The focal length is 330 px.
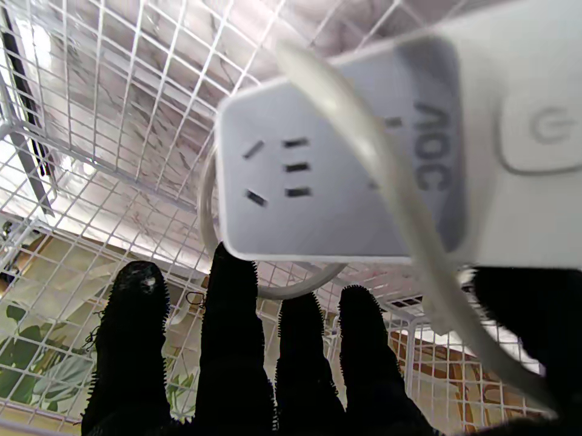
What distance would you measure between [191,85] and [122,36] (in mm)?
35

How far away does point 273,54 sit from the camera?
0.461 ft

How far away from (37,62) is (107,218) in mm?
199

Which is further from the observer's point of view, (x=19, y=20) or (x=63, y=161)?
(x=63, y=161)

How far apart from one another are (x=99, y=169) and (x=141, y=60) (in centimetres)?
10.5

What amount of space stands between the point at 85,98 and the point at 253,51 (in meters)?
0.12

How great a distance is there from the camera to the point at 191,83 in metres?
0.17

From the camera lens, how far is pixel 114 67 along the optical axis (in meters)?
0.17

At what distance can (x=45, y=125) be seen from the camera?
0.23 m

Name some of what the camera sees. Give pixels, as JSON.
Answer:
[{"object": "white power strip", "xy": [411, 151]}]

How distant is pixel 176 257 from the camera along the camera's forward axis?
1.318 ft

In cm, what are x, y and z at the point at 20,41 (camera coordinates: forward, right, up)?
(17.4, -13.8, 9.0)

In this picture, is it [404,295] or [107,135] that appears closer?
[107,135]

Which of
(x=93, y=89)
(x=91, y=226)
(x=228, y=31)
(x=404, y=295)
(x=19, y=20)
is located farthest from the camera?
(x=91, y=226)

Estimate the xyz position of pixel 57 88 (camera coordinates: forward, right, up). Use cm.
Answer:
(19.9, -13.6, 7.5)

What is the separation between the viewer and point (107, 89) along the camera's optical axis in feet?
0.61

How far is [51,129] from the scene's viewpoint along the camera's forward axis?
23.6 centimetres

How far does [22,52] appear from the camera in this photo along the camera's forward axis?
18.1cm
